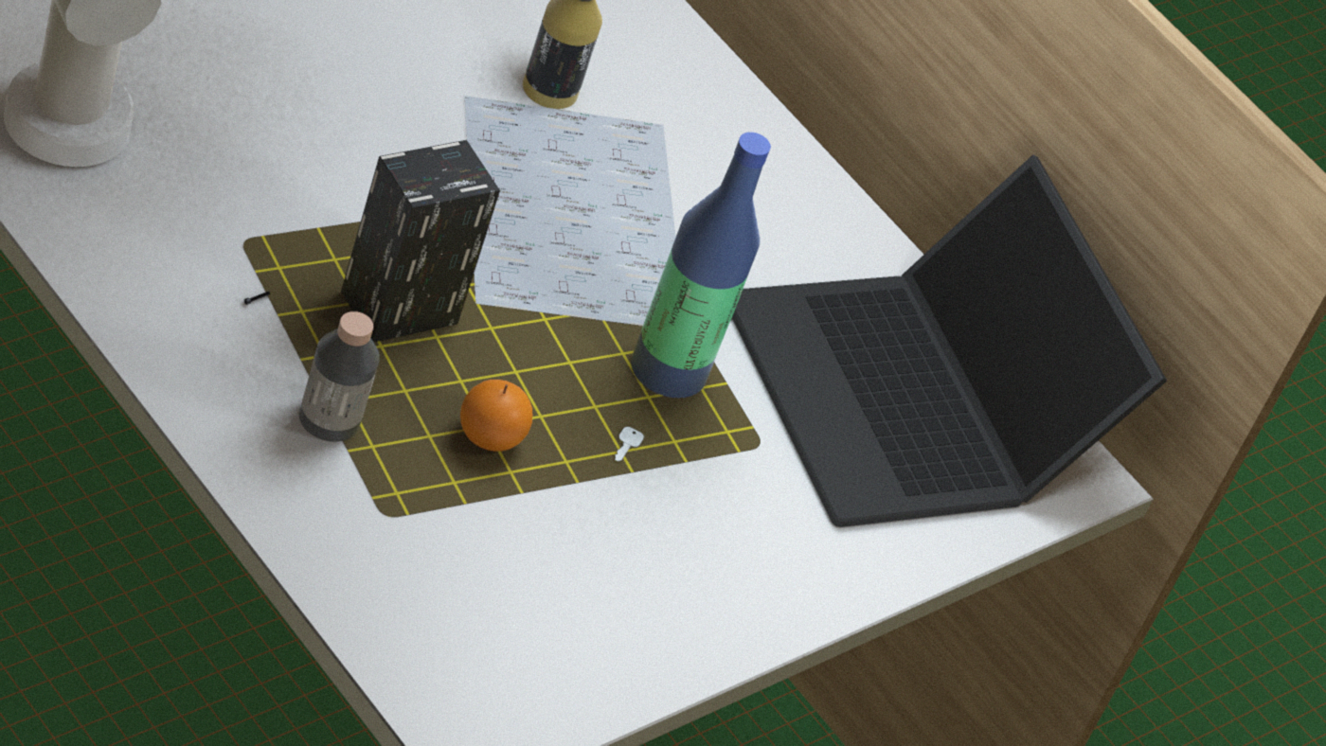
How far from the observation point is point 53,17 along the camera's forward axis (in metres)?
3.372

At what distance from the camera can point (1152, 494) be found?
12.039 feet

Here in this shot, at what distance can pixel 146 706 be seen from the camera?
398.3 cm

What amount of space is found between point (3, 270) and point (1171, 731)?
4.991ft

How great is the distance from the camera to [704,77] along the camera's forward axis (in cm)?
379.2

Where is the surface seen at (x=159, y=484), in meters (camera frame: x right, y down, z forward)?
(-0.587, 0.130, 4.211)

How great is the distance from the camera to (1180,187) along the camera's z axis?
350.7cm

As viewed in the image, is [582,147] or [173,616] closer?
[582,147]

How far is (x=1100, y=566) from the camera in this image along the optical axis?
12.352 feet

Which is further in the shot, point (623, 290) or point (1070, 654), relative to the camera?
point (1070, 654)

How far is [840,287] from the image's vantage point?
3.603 metres

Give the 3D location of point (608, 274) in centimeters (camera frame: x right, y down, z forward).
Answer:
(-5.3, -9.7, 354.5)

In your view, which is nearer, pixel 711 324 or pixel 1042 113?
pixel 711 324

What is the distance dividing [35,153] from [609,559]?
0.685 meters

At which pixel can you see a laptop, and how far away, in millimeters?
[953,364], 3565 millimeters

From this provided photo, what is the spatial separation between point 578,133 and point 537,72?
0.075 m

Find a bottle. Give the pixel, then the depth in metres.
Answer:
[340, 380], 3.238 metres

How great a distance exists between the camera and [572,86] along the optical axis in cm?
367.9

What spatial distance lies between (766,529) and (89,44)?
778 mm
